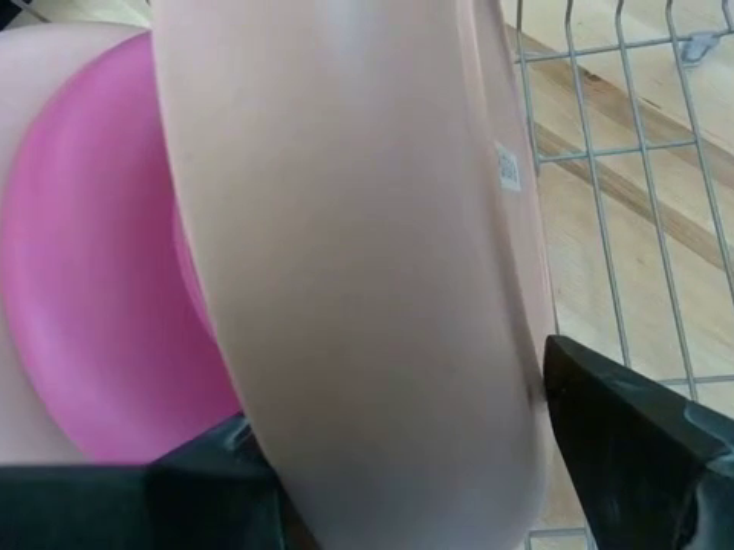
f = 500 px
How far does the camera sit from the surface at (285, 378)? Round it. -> 7 cm
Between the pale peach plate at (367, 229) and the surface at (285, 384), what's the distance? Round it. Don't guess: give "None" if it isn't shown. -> 2 cm
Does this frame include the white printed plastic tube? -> No
